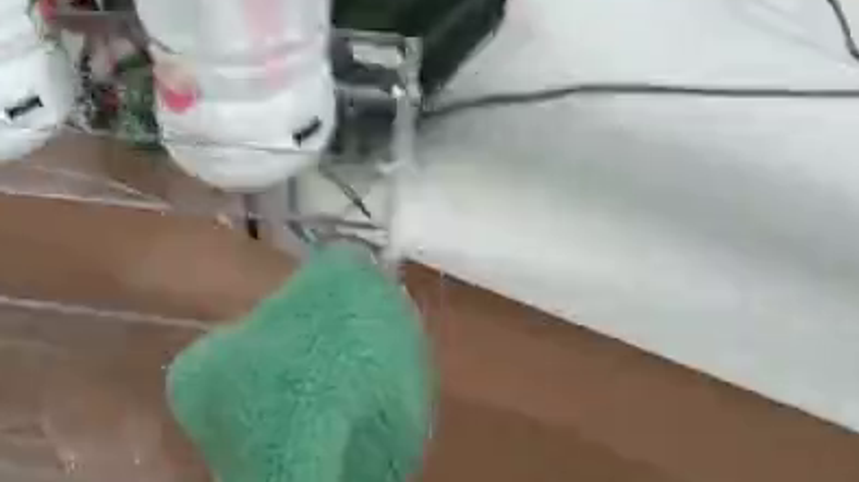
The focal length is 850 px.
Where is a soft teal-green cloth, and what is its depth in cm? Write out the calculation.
Position in the image: (304, 400)
Endpoints: (216, 477), (430, 423)
Span in pixels = √((430 - 216)² + (477 - 423)²) = 221 px
Physical span ≈ 4.0 cm
Depth = focal length · physical span / span in pixels = 850 · 4.0 / 221 = 15.4 cm
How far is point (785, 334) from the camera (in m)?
0.500
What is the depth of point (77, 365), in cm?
48.4
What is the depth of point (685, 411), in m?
0.465
